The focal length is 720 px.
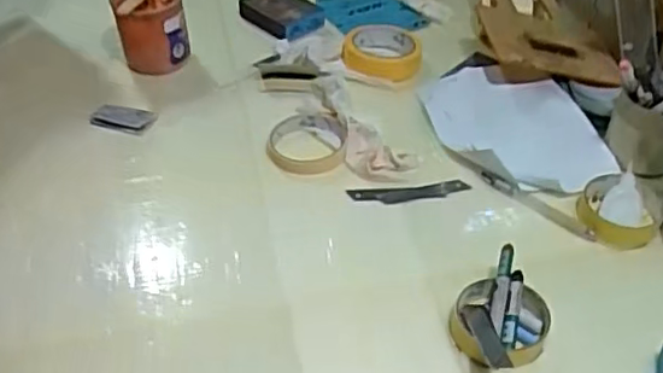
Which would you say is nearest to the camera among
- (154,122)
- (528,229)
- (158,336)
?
(158,336)

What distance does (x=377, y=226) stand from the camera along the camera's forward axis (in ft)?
2.346

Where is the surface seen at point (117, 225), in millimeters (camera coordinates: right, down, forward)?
(-212, 40, 729)

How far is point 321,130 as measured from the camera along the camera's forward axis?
802 millimetres

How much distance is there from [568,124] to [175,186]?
428mm

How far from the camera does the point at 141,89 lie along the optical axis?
3.030 ft

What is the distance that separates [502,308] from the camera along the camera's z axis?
592 millimetres

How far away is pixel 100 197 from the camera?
76.3cm

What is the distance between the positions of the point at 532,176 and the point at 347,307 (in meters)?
0.251

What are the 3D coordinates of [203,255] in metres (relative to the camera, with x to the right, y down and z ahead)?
(-0.128, 0.071, 0.727)

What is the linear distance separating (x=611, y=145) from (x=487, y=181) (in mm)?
142

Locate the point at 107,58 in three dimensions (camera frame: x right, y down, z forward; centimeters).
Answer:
(-28.8, -16.2, 97.4)

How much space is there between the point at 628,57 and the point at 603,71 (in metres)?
0.137

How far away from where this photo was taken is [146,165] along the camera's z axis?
810mm

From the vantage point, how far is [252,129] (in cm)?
81.9

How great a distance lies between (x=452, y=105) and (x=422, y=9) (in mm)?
259

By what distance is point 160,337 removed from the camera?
0.618 m

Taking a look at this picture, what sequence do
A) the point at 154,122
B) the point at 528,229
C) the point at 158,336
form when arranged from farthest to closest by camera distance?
the point at 154,122 → the point at 528,229 → the point at 158,336

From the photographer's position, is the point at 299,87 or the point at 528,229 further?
the point at 299,87

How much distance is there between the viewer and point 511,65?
82.1cm

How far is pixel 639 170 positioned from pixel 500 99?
17.1 centimetres

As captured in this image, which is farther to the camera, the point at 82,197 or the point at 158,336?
the point at 82,197
